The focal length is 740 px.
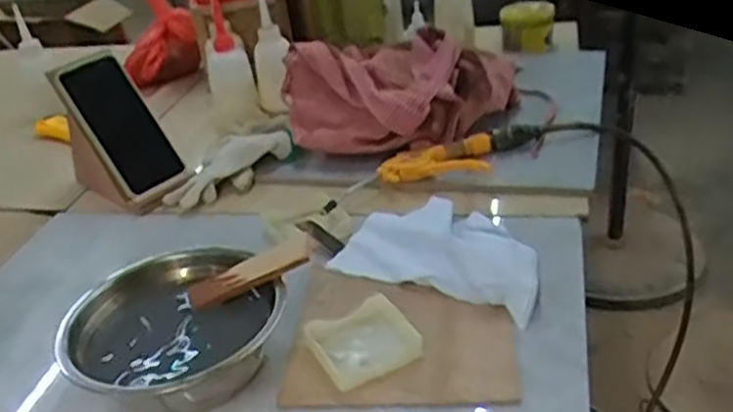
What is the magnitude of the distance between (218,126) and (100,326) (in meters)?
0.486

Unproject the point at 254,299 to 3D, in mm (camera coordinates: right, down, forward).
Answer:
(-94, 78, 617)

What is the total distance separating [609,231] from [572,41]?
36.32 inches

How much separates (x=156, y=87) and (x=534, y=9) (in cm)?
65.6

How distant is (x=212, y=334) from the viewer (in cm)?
61.9

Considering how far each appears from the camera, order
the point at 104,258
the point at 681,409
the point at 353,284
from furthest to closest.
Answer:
the point at 681,409 → the point at 104,258 → the point at 353,284

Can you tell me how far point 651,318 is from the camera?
1688 millimetres

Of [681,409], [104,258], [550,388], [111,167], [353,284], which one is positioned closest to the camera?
[550,388]

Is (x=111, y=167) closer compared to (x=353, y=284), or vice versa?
(x=353, y=284)

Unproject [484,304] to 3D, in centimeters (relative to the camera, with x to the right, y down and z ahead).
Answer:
(10.0, 8.3, 62.4)

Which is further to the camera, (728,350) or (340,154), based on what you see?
(728,350)

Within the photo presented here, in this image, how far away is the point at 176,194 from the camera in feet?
2.824

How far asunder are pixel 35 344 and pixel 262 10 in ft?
1.787

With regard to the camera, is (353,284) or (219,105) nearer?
(353,284)

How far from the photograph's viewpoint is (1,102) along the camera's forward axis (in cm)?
113.9

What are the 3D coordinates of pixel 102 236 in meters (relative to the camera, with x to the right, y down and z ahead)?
(-0.285, 0.033, 0.800)

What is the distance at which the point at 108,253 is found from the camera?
0.783 metres

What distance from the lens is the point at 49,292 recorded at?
73.3cm

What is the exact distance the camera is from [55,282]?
0.747 m

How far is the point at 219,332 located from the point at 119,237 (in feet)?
0.795

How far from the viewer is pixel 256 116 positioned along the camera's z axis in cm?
105.8

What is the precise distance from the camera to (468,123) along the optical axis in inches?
34.47

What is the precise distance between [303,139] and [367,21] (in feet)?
1.031
